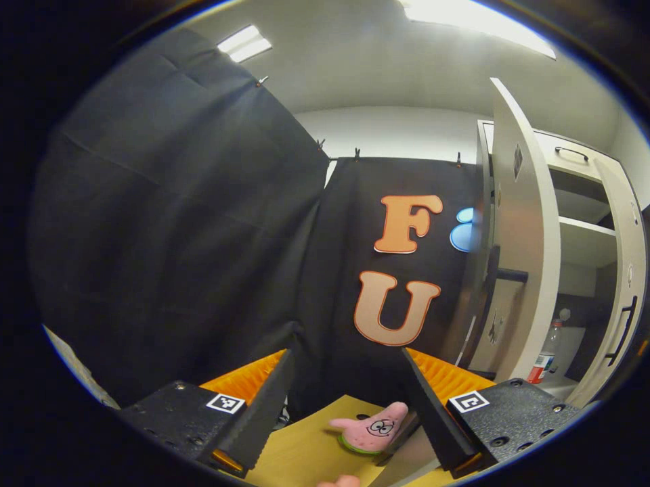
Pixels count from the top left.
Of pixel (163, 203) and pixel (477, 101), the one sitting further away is pixel (477, 101).
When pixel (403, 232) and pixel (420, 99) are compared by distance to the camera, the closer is pixel (403, 232).
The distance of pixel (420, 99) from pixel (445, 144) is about 0.658 m.
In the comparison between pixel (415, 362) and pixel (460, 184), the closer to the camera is pixel (415, 362).
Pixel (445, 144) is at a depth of 1.159 m.
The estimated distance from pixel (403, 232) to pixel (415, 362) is 0.810 m.
